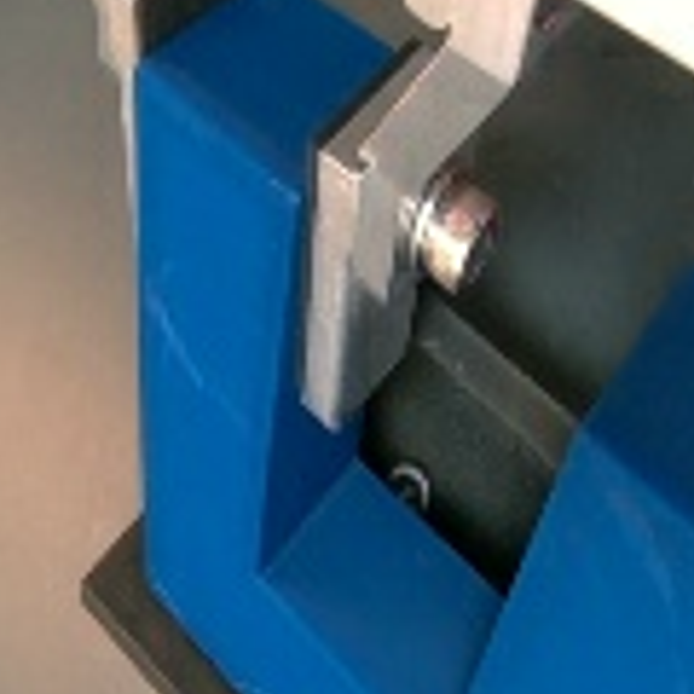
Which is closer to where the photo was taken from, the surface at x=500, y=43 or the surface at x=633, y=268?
The surface at x=500, y=43.
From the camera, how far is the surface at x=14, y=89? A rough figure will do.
10 inches.
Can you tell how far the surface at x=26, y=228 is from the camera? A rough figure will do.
10 inches.
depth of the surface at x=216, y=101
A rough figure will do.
5 inches.
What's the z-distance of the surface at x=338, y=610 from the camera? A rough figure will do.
6 inches.
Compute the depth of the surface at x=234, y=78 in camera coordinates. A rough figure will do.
5 inches.
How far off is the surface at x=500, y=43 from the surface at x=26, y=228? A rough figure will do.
7 inches.
